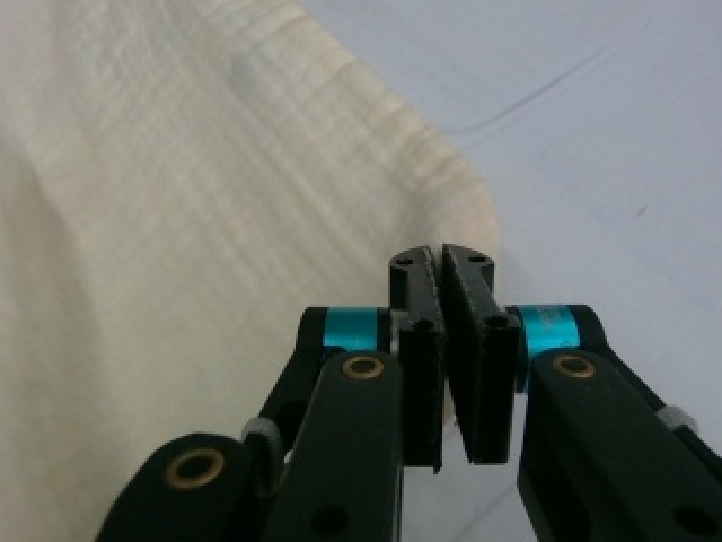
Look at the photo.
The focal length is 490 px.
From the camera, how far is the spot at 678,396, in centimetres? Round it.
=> 13 centimetres
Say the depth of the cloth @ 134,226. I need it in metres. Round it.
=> 0.16 metres
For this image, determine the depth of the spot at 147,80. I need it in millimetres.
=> 197 millimetres
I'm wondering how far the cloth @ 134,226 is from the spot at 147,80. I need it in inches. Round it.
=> 3 inches
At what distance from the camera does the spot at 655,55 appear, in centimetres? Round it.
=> 19 centimetres
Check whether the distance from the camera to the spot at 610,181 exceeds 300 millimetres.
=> nope
